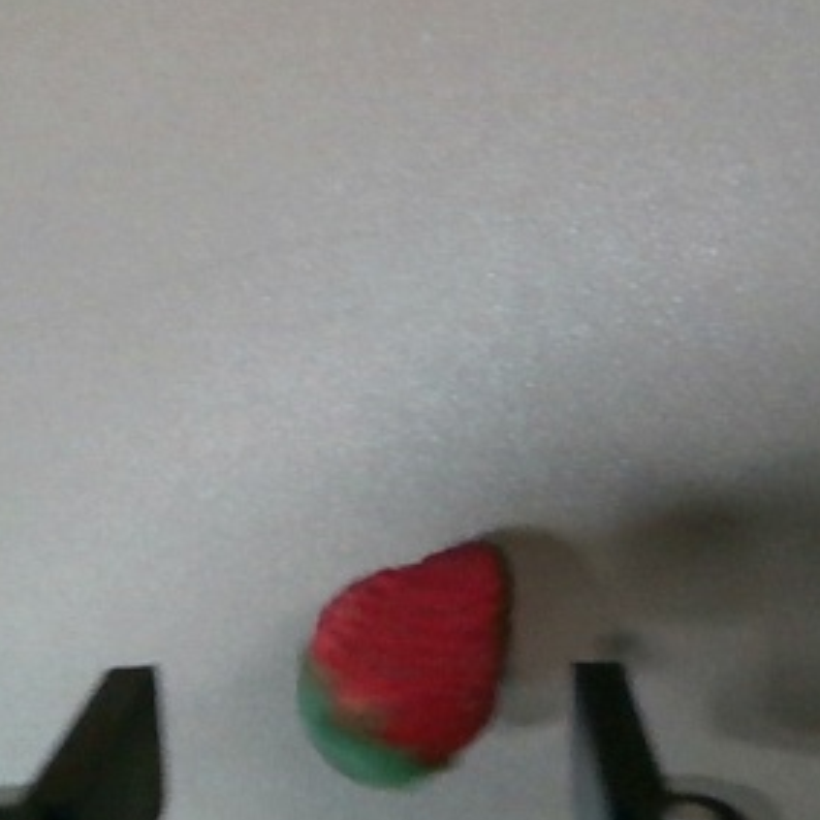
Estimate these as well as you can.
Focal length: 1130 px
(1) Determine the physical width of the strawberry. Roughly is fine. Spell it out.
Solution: Three centimetres.
